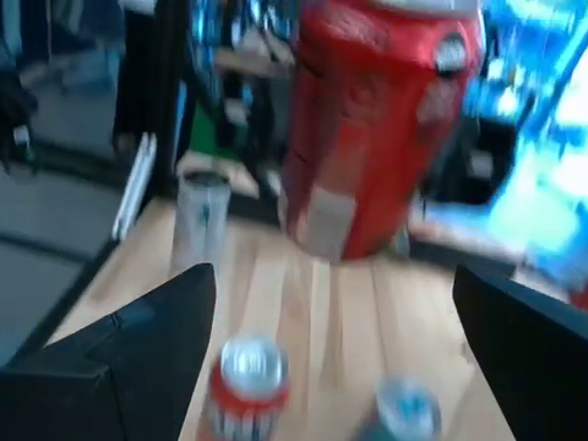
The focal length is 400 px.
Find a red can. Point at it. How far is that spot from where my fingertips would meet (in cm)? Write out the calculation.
Where the fingertips would meet: at (346, 284), depth: about 10.9 cm
Red can: at (381, 123), depth: about 14.1 cm
Forward = object depth - fingertip depth = 14.1 - 10.9 = 3.2 cm
Right of the fingertips: about 1.6 cm
Down from the fingertips: about -5.2 cm
Total distance = sqrt(forward^2 + right^2 + down^2) = sqrt(3.2^2 + 1.6^2 + (-5.2)^2) = 6.3 cm
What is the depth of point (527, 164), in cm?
417.5
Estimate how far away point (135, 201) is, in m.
0.580
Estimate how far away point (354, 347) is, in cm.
51.1
